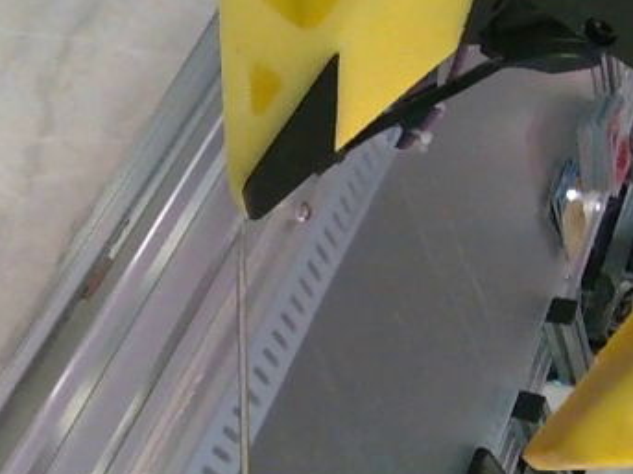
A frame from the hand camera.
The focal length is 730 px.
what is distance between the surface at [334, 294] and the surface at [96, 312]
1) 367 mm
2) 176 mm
2
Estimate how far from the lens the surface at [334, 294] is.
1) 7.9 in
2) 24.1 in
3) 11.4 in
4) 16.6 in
4
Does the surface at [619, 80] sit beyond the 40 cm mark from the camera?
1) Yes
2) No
1
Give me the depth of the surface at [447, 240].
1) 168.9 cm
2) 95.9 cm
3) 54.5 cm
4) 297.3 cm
3
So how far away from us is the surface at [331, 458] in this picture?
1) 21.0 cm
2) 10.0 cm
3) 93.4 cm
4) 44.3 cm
4
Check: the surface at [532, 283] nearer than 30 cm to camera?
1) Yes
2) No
2
